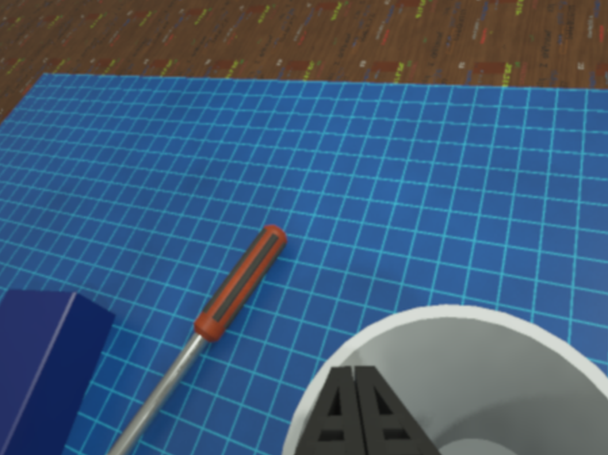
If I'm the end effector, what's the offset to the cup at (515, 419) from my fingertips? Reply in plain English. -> 5.8 cm to the right, 4.4 cm down and 3.7 cm forward to reach the cup at (515, 419).
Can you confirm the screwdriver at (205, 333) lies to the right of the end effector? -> No
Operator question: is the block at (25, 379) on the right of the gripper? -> No
